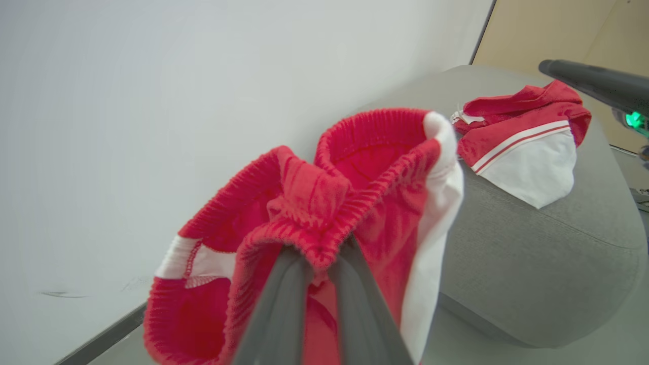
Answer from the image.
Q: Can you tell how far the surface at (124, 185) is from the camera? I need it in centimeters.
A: 32.8
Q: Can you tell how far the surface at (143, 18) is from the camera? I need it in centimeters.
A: 26.5
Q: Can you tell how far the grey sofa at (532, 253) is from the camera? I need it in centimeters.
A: 32.8
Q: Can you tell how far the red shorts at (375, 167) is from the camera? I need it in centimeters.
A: 12.1
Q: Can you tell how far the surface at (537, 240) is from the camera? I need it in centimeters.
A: 32.3
